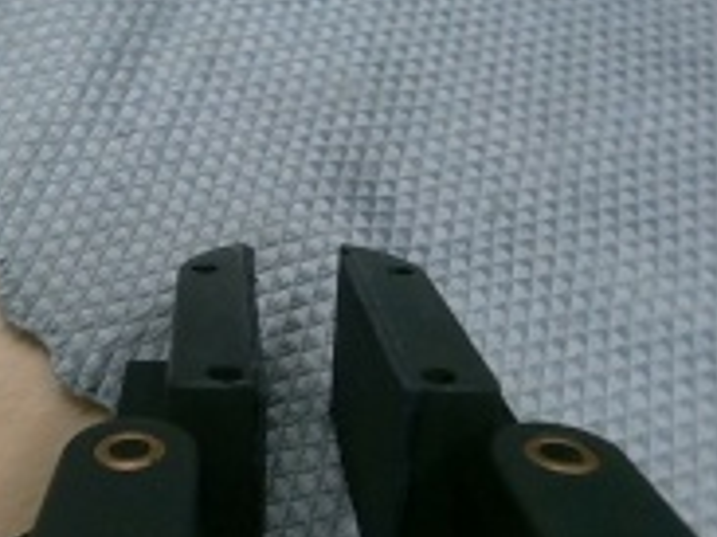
1. What is the distance between the camera and the grey cloth located at x=479, y=56?
17.6 cm or so.
2. Can you estimate how far the grey cloth located at x=479, y=56 is from the surface at x=472, y=535?
They're about 11.8 cm apart.
3. Which is closer to the camera if you compare the surface at x=472, y=535 and the surface at x=307, y=186?
The surface at x=472, y=535, I think.
4. Find the distance between the surface at x=366, y=374 and the camera.
I'd say 9.0 cm.
5. Find the distance between the surface at x=507, y=346 and the camera.
13.7 cm from the camera.
6. For this image, is the surface at x=29, y=221 less than 8 cm away from the camera? True or false?
false
7. Distance from the surface at x=366, y=374 to the surface at x=307, y=186?
Somewhere around 6.1 cm.
8. If you stretched a string from the surface at x=550, y=48 straight to the surface at x=660, y=535, how long would it be?
That's roughly 13.4 cm.
